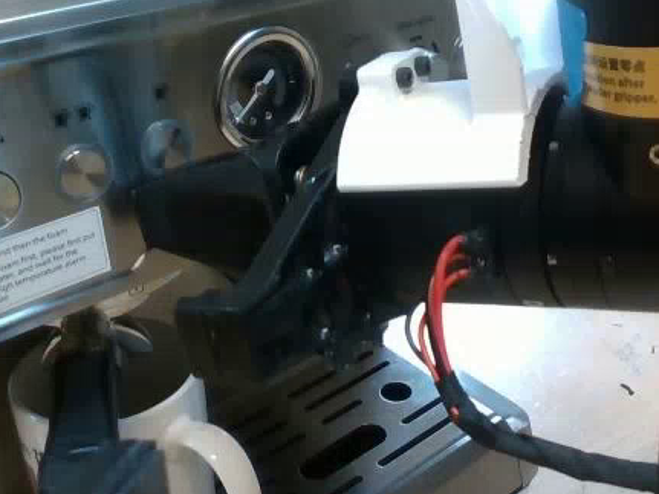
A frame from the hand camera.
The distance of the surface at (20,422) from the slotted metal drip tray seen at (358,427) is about 19.0 cm.
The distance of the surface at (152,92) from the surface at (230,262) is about 6.3 cm.
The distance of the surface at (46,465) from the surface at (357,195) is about 13.4 cm.
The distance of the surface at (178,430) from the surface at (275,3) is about 18.0 cm.
